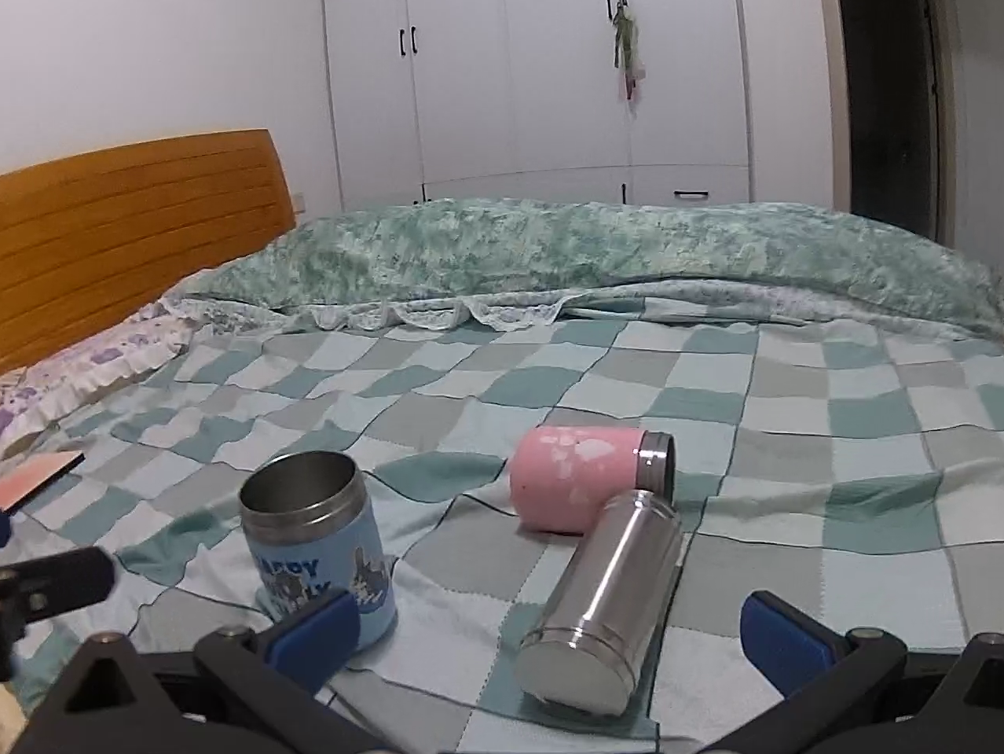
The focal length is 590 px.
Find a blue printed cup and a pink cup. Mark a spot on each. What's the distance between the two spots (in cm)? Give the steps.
Blue printed cup: pixel (308, 522), depth ≈ 28.8 cm
Pink cup: pixel (566, 469), depth ≈ 40.6 cm
Gap in the image plane ≈ 14.0 cm
Depth gap = 40.6 − 28.8 = 11.8 cm
Distance = √(gap in the image plane² + depth gap²) = √(14.0² + 11.8²) = 18.3 cm
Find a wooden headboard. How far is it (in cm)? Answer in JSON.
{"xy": [116, 231], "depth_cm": 120.4}
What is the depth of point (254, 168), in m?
1.703
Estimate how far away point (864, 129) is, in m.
2.684
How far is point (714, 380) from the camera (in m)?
0.674
